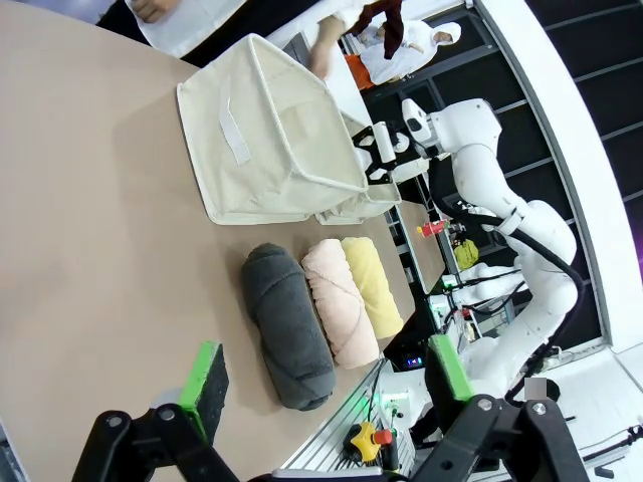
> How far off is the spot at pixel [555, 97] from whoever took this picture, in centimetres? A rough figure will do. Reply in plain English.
The spot at pixel [555, 97] has a depth from the camera of 362 cm.
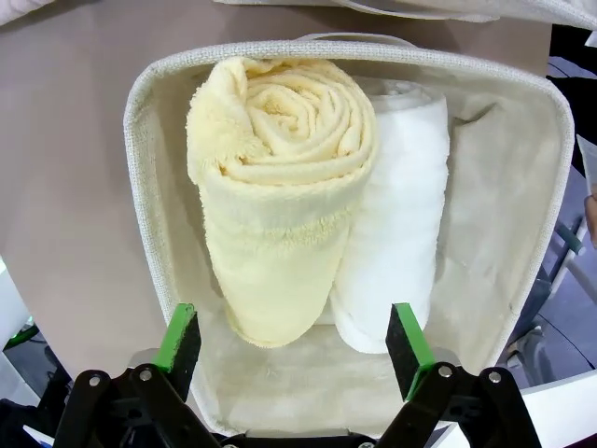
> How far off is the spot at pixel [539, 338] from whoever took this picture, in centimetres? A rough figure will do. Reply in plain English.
The spot at pixel [539, 338] has a depth from the camera of 153 cm.
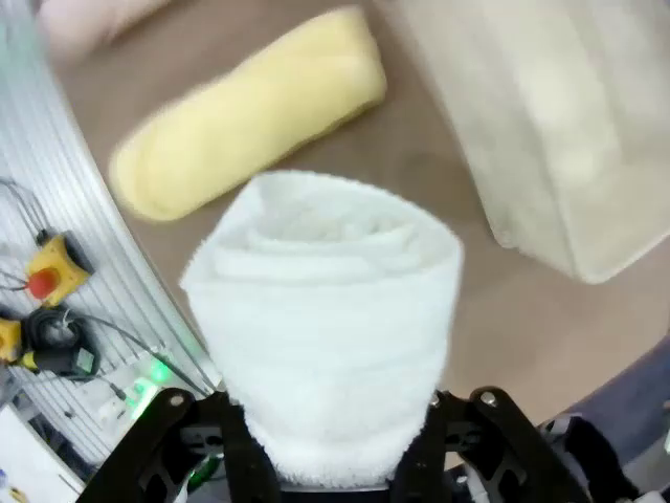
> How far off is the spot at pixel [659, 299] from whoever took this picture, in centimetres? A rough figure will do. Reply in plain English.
The spot at pixel [659, 299] has a depth from the camera of 41 cm.
